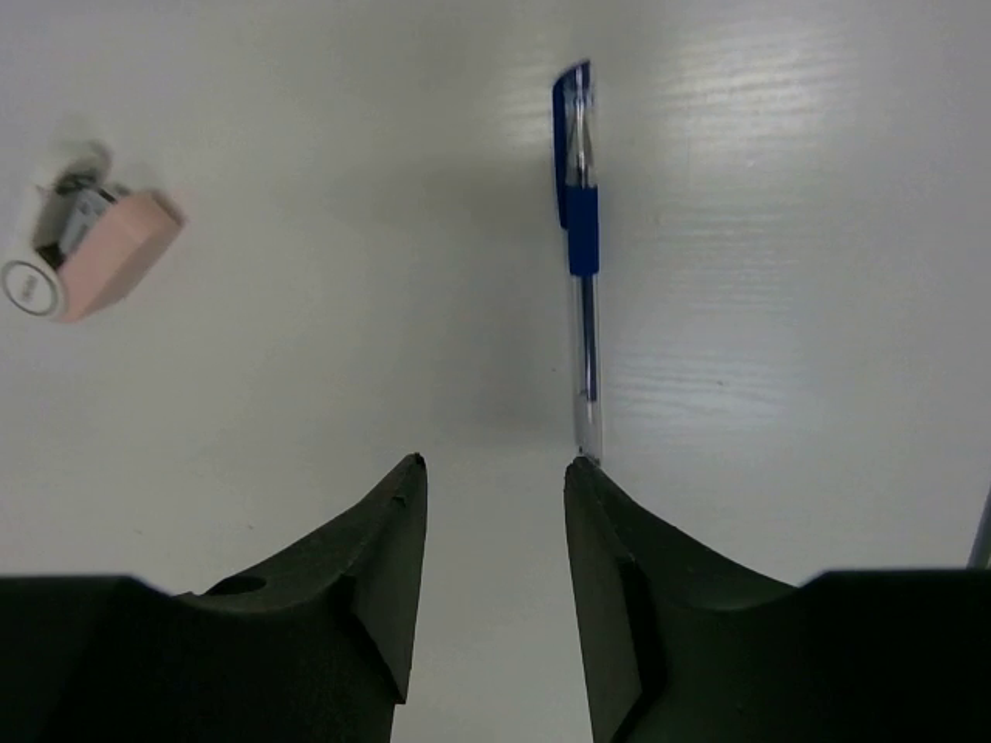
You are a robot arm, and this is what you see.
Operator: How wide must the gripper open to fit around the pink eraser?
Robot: 24 millimeters
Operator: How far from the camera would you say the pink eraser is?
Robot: 211 millimeters
